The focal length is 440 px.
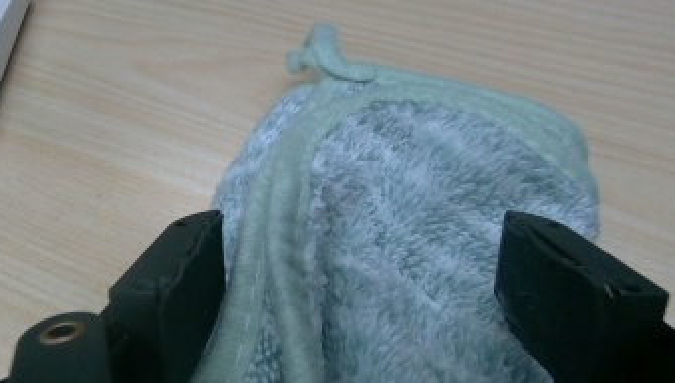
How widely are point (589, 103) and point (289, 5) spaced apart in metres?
0.150

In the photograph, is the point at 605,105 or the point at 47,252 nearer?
the point at 47,252

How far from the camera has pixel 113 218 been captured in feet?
0.478

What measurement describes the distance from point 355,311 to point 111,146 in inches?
4.96

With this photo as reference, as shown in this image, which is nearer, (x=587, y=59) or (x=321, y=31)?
(x=321, y=31)

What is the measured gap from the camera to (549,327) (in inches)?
2.99

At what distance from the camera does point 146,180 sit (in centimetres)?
15.6

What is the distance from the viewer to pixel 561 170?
0.385 feet

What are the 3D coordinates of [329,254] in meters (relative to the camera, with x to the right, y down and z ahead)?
(-0.002, 0.014, 0.097)

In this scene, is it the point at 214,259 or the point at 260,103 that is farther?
the point at 260,103

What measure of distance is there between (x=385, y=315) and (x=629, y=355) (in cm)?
4.2

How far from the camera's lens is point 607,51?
8.37 inches

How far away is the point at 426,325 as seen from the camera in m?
0.102

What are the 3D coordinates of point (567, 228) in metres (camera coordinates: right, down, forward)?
(0.044, 0.007, 0.085)

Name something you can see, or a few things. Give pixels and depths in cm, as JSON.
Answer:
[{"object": "light blue-green fluffy towel", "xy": [399, 271], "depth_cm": 10.9}]

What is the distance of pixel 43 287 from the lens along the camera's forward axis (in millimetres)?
130

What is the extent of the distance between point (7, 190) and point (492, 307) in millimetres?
164

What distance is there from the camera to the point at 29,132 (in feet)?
0.555
